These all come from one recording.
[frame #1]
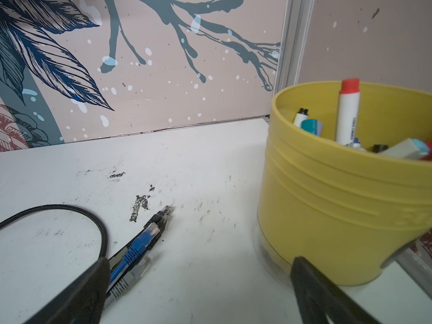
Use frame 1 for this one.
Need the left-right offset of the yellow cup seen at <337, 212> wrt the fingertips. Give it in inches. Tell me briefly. About 3.2 inches right, I think.
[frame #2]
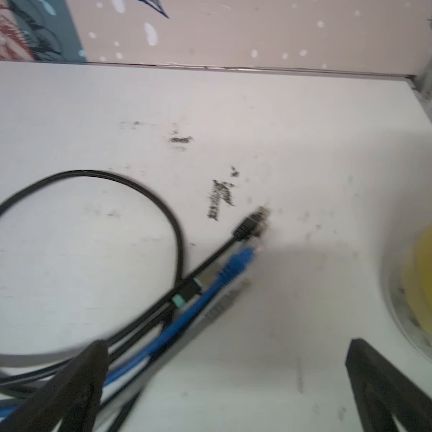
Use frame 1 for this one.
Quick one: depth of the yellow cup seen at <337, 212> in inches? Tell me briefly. 4.2 inches.
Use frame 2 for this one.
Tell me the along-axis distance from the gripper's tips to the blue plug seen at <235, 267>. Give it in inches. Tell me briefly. About 3.5 inches.
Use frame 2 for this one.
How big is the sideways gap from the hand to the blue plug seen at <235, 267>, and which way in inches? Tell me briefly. Just about 0.3 inches right.
